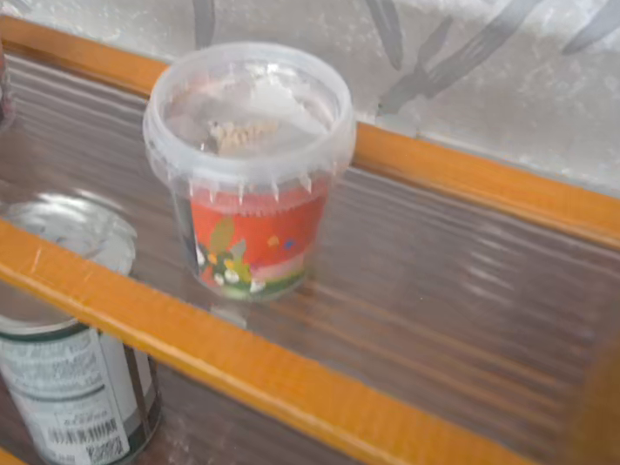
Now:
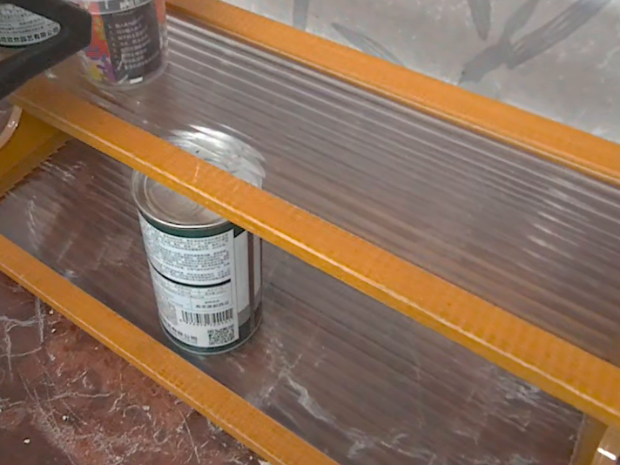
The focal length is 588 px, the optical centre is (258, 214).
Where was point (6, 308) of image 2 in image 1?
out of view
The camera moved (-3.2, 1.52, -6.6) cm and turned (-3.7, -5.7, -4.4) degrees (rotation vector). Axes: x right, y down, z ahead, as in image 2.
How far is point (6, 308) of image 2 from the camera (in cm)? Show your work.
Same point in image 1: out of view, so can't triangulate
Estimated depth ≈ 44.3 cm
